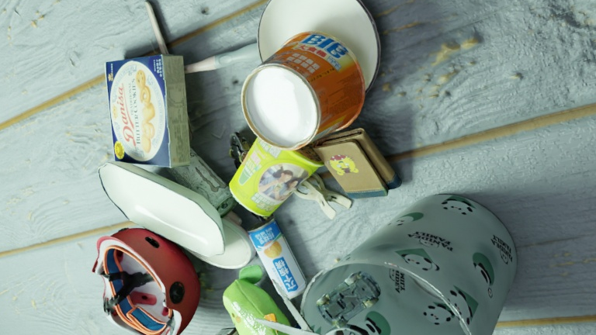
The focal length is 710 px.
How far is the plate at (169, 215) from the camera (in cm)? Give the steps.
Edge pixels: (98, 173), (223, 236)
Physical span ≈ 23.8 cm
Span in the image = √((223 − 98)² + (236 − 173)²) = 140 px
Depth = focal length × physical span / span in the image = 710 × 23.8 / 140 = 120.7 cm
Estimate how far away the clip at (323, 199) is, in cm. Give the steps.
Edge pixels: (308, 177), (349, 208)
Physical span ≈ 8.0 cm
Span in the image = √((349 − 308)² + (208 − 177)²) = 51 px
Depth = focal length × physical span / span in the image = 710 × 8.0 / 51 = 111.4 cm
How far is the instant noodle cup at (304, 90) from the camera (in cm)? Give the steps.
Edge pixels: (245, 117), (359, 65)
Physical span ≈ 17.2 cm
Span in the image = √((359 − 245)² + (117 − 65)²) = 125 px
Depth = focal length × physical span / span in the image = 710 × 17.2 / 125 = 97.7 cm
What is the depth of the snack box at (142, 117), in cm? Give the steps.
Edge pixels: (147, 56), (147, 164)
Physical span ≈ 18.3 cm
Span in the image = 164 − 56 = 108 px
Depth = focal length × physical span / span in the image = 710 × 18.3 / 108 = 120.3 cm
